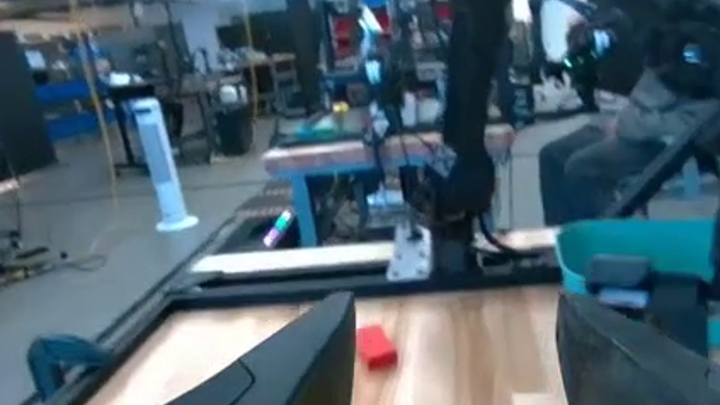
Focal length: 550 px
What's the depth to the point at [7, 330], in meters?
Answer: approximately 2.79 meters
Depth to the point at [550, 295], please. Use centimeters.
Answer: approximately 61 centimeters
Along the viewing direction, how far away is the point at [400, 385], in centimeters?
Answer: approximately 49 centimeters
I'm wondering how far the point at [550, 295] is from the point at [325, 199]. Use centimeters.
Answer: approximately 136 centimeters
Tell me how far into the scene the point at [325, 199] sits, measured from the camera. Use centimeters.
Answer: approximately 192 centimeters
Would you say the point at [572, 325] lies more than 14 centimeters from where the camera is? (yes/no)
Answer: no
